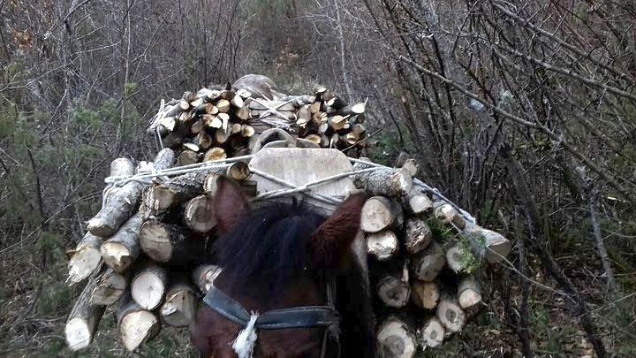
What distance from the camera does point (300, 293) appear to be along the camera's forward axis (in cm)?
210

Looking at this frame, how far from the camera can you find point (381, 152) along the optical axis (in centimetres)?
587

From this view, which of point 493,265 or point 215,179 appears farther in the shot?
point 493,265

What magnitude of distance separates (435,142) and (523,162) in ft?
2.65

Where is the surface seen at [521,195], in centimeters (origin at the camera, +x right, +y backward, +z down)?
(106, -354, 9)

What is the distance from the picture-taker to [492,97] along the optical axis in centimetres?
380

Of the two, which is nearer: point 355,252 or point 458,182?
point 355,252

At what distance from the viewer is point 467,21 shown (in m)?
4.73

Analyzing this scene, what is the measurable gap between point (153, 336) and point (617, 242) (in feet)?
11.0

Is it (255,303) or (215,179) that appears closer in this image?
(255,303)

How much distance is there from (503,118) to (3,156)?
4.19m

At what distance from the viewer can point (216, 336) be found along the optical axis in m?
2.07

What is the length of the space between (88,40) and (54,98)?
1423mm

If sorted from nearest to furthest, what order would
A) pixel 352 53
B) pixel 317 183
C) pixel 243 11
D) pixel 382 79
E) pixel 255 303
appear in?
1. pixel 255 303
2. pixel 317 183
3. pixel 382 79
4. pixel 352 53
5. pixel 243 11

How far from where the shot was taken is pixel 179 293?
2.67m

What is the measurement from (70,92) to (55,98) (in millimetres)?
276

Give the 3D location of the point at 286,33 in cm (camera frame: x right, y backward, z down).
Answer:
(-64, -1391, -300)

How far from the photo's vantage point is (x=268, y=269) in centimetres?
207

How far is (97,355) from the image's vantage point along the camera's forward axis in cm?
423

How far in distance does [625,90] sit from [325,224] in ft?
7.79

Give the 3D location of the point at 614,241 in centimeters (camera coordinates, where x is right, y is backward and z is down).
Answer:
(202, -460, 43)

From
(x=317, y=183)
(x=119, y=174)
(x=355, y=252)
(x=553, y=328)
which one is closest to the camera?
(x=355, y=252)

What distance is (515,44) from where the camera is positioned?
3859mm
